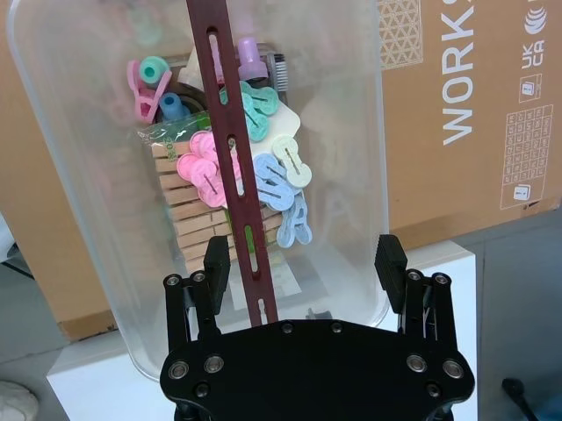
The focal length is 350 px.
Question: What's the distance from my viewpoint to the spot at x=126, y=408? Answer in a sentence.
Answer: The spot at x=126, y=408 has a depth from the camera of 387 millimetres.

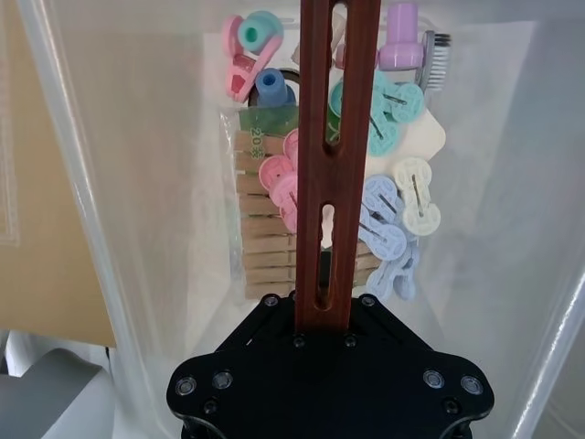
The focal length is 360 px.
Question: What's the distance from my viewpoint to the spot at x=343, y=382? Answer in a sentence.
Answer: The spot at x=343, y=382 has a depth from the camera of 109 millimetres.

